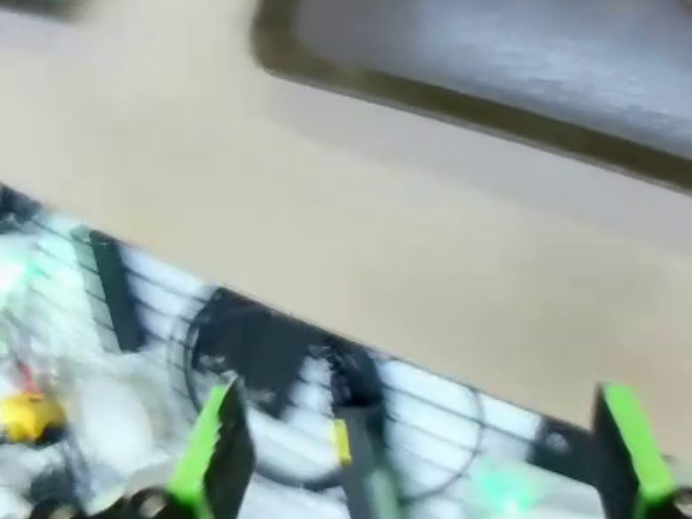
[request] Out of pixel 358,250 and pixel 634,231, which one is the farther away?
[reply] pixel 358,250
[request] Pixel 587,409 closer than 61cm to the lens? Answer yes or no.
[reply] yes
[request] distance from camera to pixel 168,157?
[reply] 45.6cm
